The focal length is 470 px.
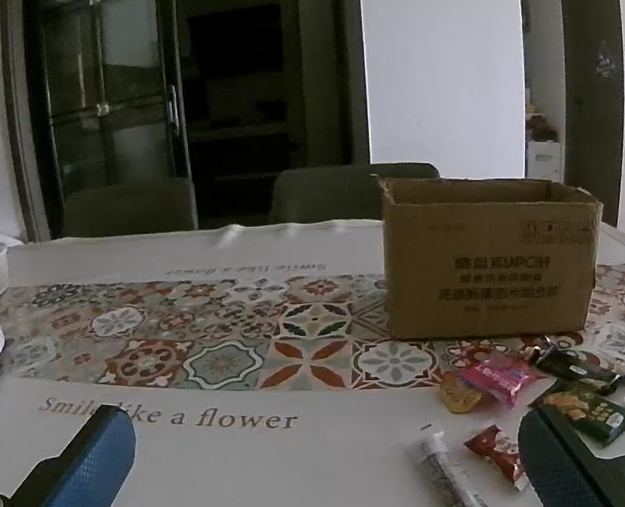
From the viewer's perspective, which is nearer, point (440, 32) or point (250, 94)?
point (440, 32)

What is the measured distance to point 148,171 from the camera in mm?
1877

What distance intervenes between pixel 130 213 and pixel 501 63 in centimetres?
135.1

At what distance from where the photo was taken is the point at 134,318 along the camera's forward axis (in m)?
0.604

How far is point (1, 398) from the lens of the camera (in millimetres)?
422

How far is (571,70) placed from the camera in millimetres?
3129

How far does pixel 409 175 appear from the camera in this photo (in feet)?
3.230

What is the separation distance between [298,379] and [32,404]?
291 mm

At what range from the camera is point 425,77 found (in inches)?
61.08

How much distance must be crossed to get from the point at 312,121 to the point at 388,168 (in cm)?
89.7

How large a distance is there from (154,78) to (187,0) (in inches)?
13.87

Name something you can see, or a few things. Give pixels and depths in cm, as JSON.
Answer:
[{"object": "patterned tile runner", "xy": [210, 336], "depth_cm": 54.0}]

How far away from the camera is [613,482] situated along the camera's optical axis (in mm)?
66

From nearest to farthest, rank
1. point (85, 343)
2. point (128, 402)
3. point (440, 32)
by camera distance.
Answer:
point (128, 402), point (85, 343), point (440, 32)

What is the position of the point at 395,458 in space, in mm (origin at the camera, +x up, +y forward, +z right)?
(-157, 328, 63)

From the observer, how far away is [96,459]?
85 millimetres

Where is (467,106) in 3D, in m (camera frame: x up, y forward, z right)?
(0.542, 1.574, 0.558)
